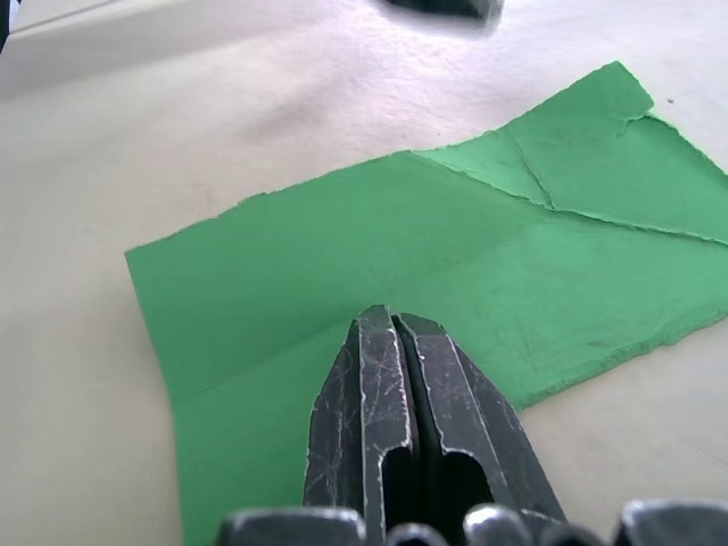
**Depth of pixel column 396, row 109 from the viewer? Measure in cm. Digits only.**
16

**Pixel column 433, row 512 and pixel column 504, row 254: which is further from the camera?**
pixel column 504, row 254

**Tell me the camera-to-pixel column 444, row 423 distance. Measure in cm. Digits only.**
6

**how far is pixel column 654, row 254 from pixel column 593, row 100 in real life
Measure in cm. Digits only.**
7

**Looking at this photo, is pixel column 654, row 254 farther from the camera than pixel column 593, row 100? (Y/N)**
N

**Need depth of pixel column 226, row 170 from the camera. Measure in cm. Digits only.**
16

